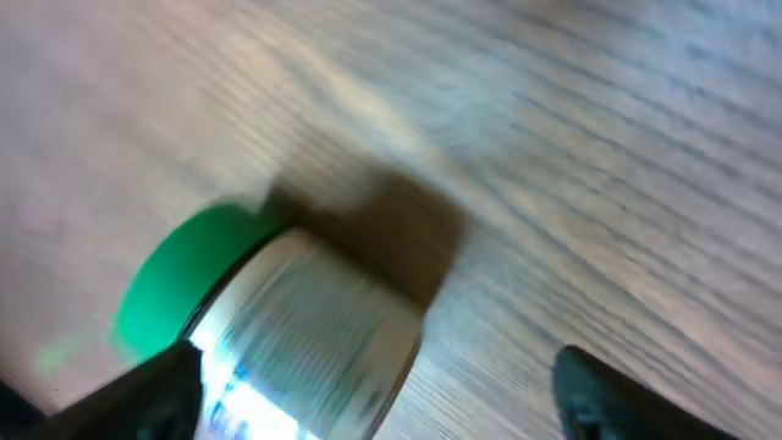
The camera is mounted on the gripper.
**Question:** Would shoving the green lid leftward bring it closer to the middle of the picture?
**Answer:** No.

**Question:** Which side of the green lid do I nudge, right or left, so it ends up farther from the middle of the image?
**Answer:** Right.

